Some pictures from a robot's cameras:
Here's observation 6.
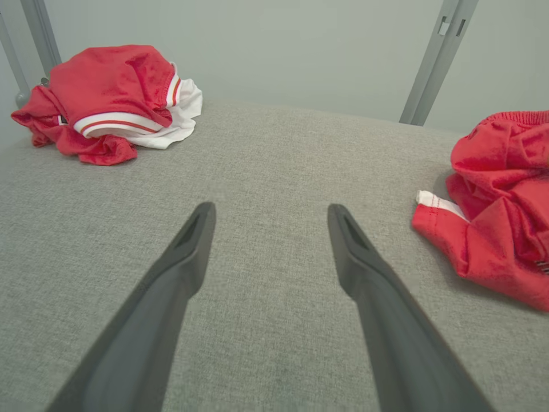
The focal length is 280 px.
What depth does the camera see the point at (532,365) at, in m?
0.173 meters

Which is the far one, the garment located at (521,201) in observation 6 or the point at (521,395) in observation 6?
the garment located at (521,201) in observation 6

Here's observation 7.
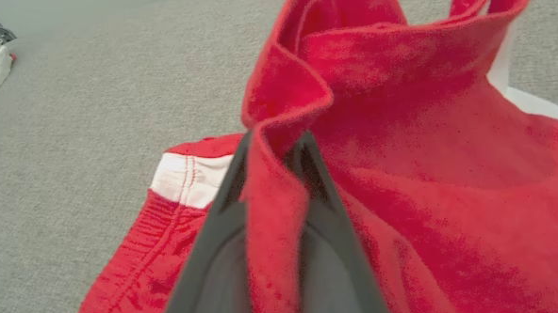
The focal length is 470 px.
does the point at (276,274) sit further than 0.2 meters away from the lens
no

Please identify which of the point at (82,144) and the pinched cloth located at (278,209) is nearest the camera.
the pinched cloth located at (278,209)

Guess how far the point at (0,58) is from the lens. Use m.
0.478 meters

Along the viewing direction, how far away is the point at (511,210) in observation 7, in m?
0.144 meters

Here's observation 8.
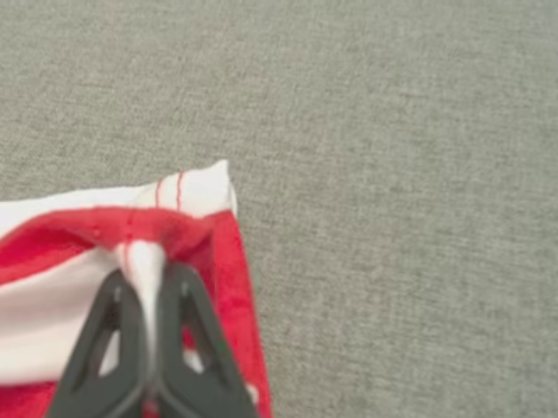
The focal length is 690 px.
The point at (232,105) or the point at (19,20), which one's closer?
the point at (232,105)

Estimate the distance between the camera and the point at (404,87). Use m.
0.212 meters

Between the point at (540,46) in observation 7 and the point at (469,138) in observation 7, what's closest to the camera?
the point at (469,138) in observation 7

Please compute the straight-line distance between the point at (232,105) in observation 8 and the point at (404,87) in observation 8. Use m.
0.050 meters

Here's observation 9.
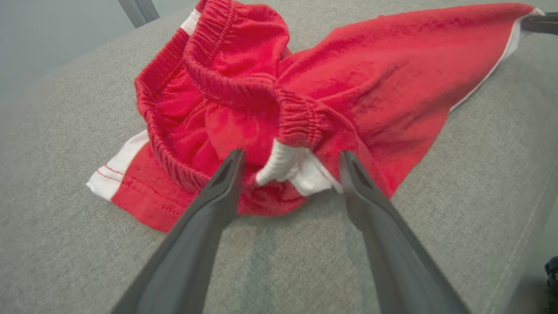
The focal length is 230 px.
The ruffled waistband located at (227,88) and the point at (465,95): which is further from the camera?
the point at (465,95)

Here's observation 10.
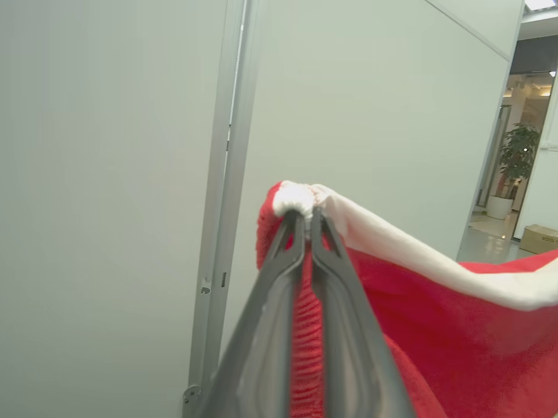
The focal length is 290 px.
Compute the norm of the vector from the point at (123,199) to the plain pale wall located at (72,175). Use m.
0.082 meters

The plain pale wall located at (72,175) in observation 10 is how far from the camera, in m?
0.454 meters

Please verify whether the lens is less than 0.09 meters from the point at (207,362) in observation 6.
no

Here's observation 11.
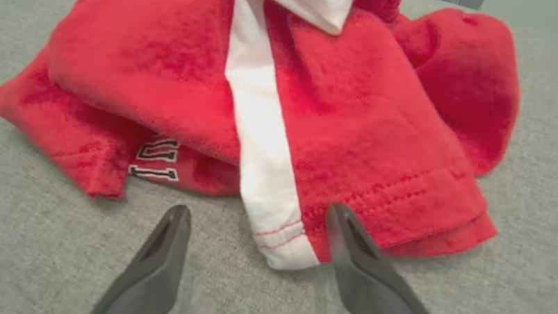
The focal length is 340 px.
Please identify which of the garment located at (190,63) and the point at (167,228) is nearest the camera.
the point at (167,228)

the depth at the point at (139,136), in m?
0.135 meters

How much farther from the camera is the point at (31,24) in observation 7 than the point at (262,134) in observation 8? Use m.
0.807 meters

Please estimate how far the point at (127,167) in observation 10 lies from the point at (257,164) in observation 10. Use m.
0.247 meters

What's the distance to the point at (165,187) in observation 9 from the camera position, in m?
0.138 meters

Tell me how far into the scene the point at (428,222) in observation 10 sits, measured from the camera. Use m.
0.994 meters

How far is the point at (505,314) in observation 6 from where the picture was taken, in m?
0.194 meters

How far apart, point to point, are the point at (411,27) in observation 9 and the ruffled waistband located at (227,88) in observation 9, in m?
0.139 meters

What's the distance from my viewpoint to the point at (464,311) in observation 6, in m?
0.193 meters

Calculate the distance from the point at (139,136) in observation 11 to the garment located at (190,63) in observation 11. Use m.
0.037 meters

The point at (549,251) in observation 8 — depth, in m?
0.170 meters

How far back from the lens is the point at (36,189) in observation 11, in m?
0.132 meters

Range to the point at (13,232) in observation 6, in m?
0.207 meters

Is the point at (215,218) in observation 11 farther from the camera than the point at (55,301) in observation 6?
no

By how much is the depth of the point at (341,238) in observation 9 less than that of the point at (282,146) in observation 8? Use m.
0.056 meters

